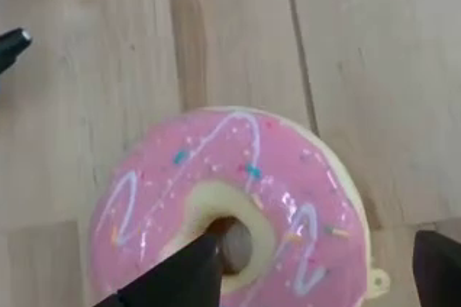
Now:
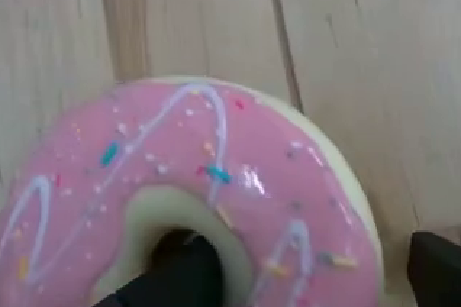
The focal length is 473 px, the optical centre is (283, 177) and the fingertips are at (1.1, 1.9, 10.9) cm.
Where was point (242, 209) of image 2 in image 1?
[269, 195]
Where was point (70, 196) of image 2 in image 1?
[150, 186]
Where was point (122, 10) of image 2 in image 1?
[188, 59]
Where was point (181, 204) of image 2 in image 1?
[226, 192]
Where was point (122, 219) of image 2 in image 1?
[184, 202]
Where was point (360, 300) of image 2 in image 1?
[352, 260]
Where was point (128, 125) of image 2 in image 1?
[193, 138]
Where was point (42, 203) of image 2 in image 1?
[131, 190]
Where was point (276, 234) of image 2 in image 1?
[293, 212]
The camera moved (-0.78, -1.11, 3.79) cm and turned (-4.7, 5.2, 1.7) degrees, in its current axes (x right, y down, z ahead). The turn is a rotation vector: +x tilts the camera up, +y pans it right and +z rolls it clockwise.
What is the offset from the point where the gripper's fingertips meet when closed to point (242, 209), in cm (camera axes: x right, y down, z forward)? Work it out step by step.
Same point in image 1: (269, 195)
Lens distortion: small
Without the rotation = (269, 195) rotated by (4.7, -5.2, -1.7) degrees = (226, 157)
Parallax in y = 157 - 209 = -52 px
Pixels from centre = 157 - 177 = -20 px
Depth = (focal length · move down - pixels from centre · move ahead) / parallax = (473 · (-1.11) - (-20) · 3.79) / (-52) = (-525.03 - (-75.8)) / (-52) = -449.23 / (-52) = 8.6 cm
Right of the camera = (x - centre x) · depth / focal length = (242 - 283) · 8.6 / 473 = -0.7 cm
Down from the camera = (y - centre y) · depth / focal length = (209 - 177) · 8.6 / 473 = 0.6 cm
From the fingertips = (right, down, depth) - fingertips = (-0.7, 0.6, 8.6) - (1.1, 1.9, 10.9) = (-1.8, -1.3, -2.3) cm
Between the fingers? no
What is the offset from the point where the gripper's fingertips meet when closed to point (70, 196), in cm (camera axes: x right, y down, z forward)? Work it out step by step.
Same point in image 1: (150, 186)
Lens distortion: small
Without the rotation = (150, 186) rotated by (4.7, -5.2, -1.7) degrees = (102, 152)
Parallax in y = 152 - 196 = -44 px
Pixels from centre = 152 - 177 = -25 px
Depth = (focal length · move down - pixels from centre · move ahead) / parallax = (473 · (-1.11) - (-25) · 3.79) / (-44) = (-525.03 - (-94.75)) / (-44) = -430.28 / (-44) = 9.8 cm
Right of the camera = (x - centre x) · depth / focal length = (70 - 283) · 9.8 / 473 = -4.4 cm
Down from the camera = (y - centre y) · depth / focal length = (196 - 177) · 9.8 / 473 = 0.4 cm
From the fingertips = (right, down, depth) - fingertips = (-4.4, 0.4, 9.8) - (1.1, 1.9, 10.9) = (-5.5, -1.5, -1.1) cm
Between the fingers? no
